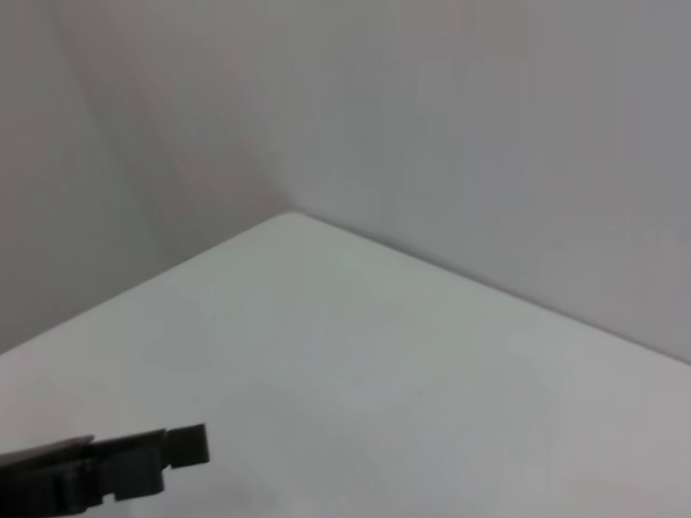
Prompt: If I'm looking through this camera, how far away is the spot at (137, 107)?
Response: 107.1 cm

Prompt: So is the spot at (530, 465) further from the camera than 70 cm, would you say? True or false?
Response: false

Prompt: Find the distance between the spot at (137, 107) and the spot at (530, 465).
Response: 86.9 cm

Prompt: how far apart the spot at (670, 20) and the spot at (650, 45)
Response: 1.6 cm

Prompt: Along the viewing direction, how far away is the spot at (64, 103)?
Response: 118.2 cm

